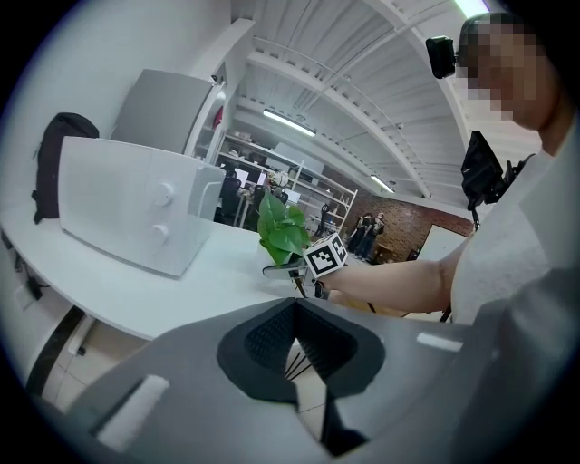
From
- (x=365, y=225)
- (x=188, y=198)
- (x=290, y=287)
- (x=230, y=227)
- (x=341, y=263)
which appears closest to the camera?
(x=188, y=198)

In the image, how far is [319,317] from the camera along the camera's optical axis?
0.259ft

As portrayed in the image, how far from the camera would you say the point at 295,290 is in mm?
396

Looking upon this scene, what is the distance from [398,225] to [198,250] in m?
5.164

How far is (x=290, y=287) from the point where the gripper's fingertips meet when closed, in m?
0.311

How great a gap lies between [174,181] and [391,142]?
3.386 metres

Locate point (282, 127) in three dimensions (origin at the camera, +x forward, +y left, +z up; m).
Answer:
(3.182, 0.284, 2.797)

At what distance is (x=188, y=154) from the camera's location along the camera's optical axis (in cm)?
57.1

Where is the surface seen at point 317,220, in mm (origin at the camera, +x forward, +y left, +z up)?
(3677, -671, 284)

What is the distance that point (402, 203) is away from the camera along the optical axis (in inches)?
151.99

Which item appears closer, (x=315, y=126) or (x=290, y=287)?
(x=290, y=287)

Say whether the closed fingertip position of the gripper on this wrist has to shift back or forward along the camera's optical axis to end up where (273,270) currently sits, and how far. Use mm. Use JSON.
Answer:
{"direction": "forward", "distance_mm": 218}

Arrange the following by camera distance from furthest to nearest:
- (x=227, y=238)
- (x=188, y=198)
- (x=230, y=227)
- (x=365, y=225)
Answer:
(x=365, y=225) > (x=230, y=227) > (x=227, y=238) > (x=188, y=198)

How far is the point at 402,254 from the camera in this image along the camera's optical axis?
3.570 metres

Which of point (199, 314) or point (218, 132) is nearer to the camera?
point (199, 314)

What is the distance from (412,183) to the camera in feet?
10.469

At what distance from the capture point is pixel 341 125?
248.6 cm

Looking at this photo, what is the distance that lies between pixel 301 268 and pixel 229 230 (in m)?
0.457

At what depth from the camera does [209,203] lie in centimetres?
35.4

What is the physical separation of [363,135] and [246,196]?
112.07 inches

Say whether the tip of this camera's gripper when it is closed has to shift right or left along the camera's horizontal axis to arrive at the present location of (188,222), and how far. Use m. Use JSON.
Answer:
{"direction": "left", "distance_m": 0.203}

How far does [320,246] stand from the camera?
26.8 cm

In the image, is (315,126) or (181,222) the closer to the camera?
(181,222)

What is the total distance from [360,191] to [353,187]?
95.6 centimetres

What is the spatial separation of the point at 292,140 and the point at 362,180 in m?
2.725

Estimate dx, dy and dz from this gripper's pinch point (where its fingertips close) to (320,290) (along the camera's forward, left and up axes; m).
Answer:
(0.187, -0.055, -0.082)

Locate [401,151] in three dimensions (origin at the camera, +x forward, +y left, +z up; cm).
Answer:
(226.6, -235.5, 171.9)
